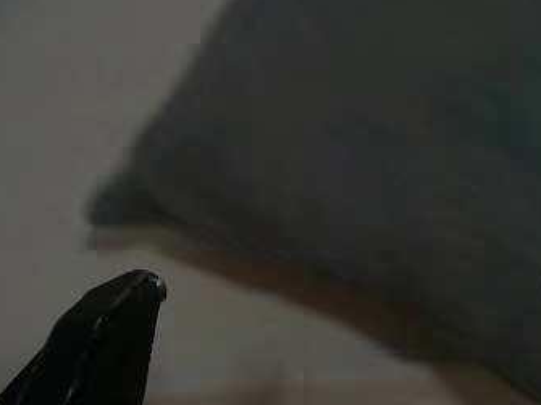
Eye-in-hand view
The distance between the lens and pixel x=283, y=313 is 312 mm.
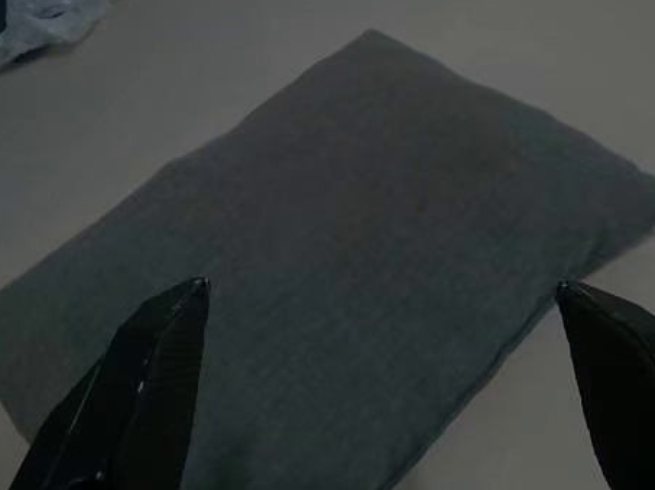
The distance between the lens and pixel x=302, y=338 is 275 mm.
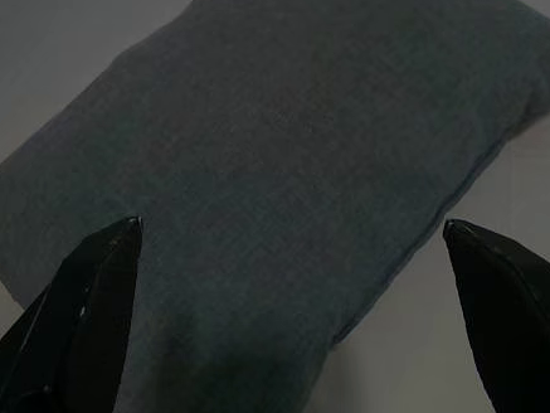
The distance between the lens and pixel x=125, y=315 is 99 mm.
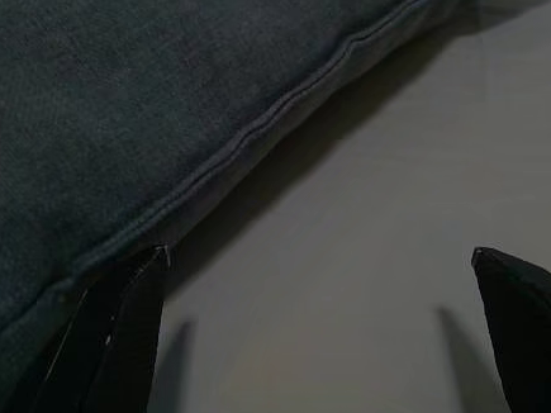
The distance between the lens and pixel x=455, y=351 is 138 mm.
